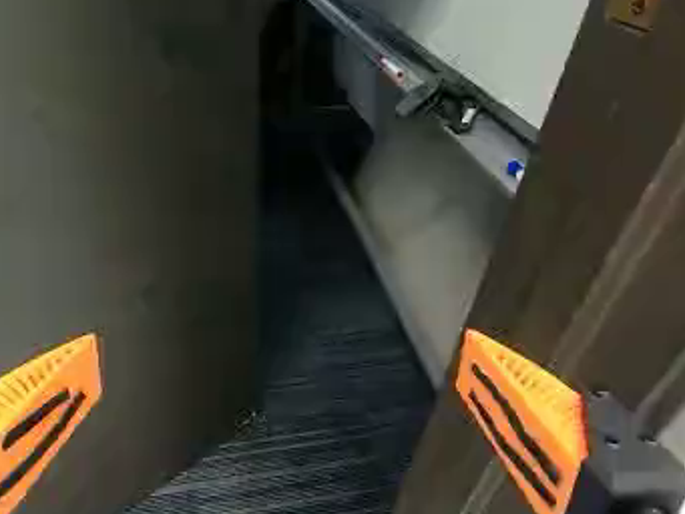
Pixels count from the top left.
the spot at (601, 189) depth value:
221 mm.
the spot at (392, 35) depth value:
1184 mm.
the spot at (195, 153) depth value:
622 mm.
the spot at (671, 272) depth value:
208 mm.
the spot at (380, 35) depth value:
1218 mm.
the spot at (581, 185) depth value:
232 mm.
